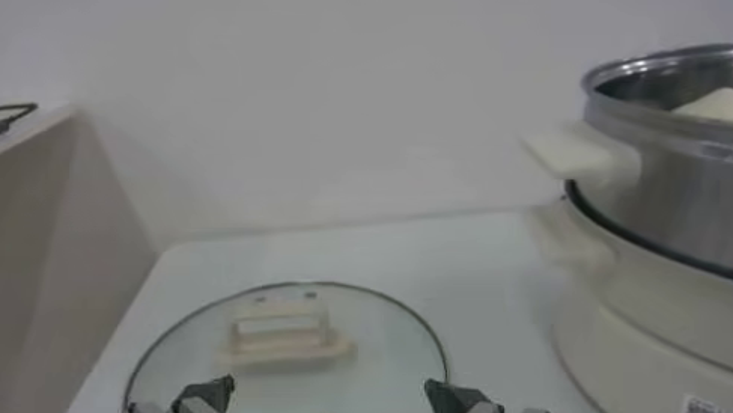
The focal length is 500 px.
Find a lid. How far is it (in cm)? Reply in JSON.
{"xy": [328, 353], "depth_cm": 41.0}
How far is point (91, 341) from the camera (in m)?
0.789
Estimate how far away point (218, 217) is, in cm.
68.3
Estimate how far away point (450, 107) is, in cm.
60.3
